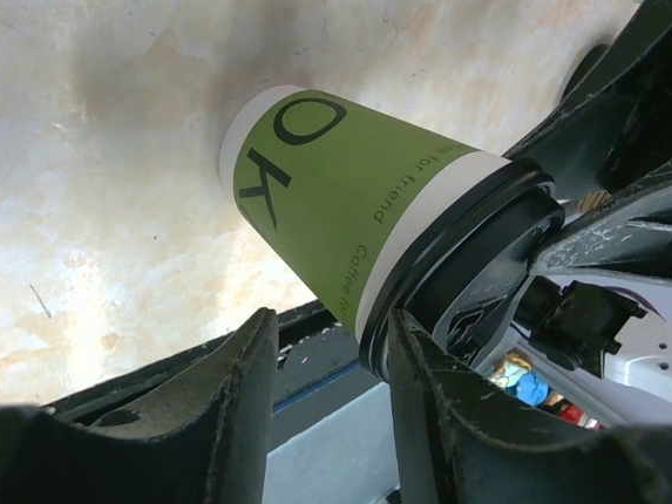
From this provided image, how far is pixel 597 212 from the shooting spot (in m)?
0.17

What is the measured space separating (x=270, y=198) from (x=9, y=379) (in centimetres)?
12.7

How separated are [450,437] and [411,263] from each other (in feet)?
0.27

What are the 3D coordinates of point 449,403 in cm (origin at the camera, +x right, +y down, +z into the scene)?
(1.7, 2.3, 7.7)

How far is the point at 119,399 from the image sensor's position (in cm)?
25.3

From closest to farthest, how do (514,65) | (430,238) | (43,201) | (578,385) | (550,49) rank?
1. (430,238)
2. (43,201)
3. (514,65)
4. (550,49)
5. (578,385)

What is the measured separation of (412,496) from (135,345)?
0.596 ft

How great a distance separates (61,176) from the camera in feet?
0.55

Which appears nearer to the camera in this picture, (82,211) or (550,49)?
(82,211)

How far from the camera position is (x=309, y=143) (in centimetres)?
18.4

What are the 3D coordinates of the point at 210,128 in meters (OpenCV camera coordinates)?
(-0.050, -0.049, 0.201)

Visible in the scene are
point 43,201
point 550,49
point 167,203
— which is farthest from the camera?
point 550,49

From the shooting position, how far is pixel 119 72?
0.534ft

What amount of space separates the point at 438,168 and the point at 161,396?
110 mm

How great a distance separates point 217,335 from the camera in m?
0.28

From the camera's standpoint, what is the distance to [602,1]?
0.40 m

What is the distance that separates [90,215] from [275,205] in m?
0.07

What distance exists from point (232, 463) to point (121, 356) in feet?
0.60

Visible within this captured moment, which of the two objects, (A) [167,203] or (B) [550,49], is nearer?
(A) [167,203]

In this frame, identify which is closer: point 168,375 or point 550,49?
point 168,375

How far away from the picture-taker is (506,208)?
5.99 inches

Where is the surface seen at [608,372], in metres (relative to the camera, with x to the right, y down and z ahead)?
(0.267, 0.118, 0.498)

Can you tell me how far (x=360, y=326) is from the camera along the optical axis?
0.16 m
